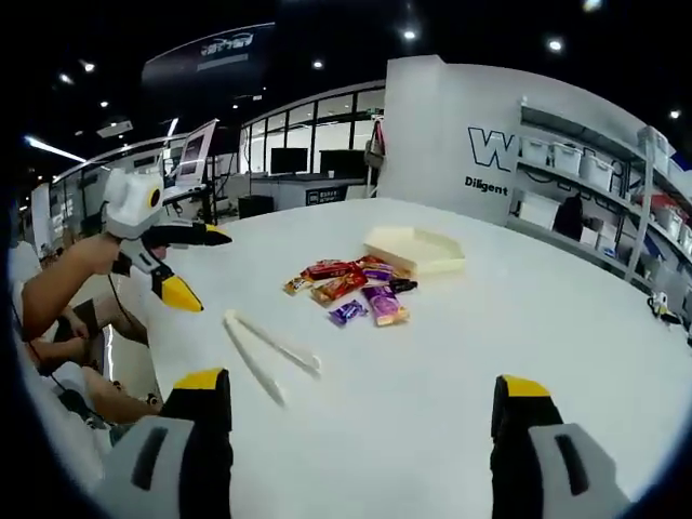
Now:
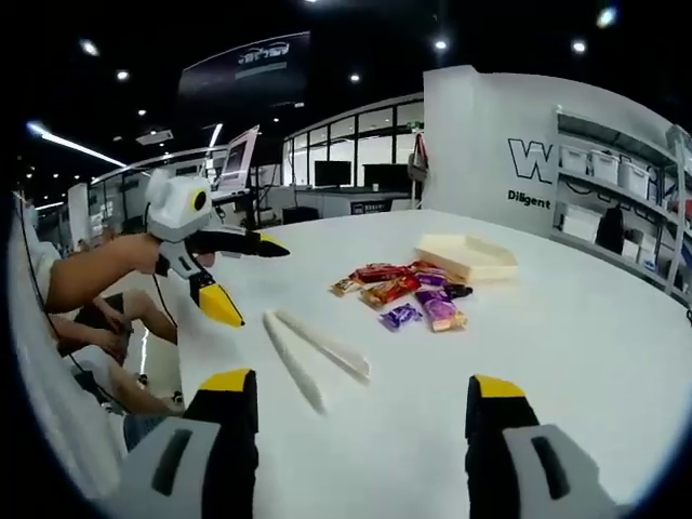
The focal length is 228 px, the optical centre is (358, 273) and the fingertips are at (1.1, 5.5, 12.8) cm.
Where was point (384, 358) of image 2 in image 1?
[332, 354]
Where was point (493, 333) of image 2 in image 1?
[436, 326]
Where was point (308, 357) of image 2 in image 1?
[265, 356]
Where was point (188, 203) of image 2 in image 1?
[145, 201]
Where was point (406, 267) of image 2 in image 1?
[354, 263]
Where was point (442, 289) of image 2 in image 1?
[387, 284]
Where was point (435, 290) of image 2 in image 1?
[380, 285]
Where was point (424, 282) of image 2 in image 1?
[371, 277]
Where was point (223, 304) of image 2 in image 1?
[184, 294]
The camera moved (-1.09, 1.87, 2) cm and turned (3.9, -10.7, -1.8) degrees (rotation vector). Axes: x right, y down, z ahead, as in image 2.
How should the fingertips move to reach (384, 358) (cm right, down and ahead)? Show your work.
Match in image 1: (332, 354)
Lens distortion: too large to triangulate
Estimated depth ≈ 18.9 cm
Right of the camera ≈ 2.3 cm
Down from the camera ≈ 7.5 cm
Offset = (right, down, depth) - fingertips = (2.3, 7.5, 18.9) - (1.1, 5.5, 12.8) = (1.2, 2.0, 6.1) cm
Between the fingers? no
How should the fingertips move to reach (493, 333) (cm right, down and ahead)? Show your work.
Match in image 1: (436, 326)
Lens distortion: too large to triangulate
Estimated depth ≈ 21.2 cm
Right of the camera ≈ 14.8 cm
Down from the camera ≈ 6.6 cm
Offset = (right, down, depth) - fingertips = (14.8, 6.6, 21.2) - (1.1, 5.5, 12.8) = (13.7, 1.1, 8.4) cm
Between the fingers? no
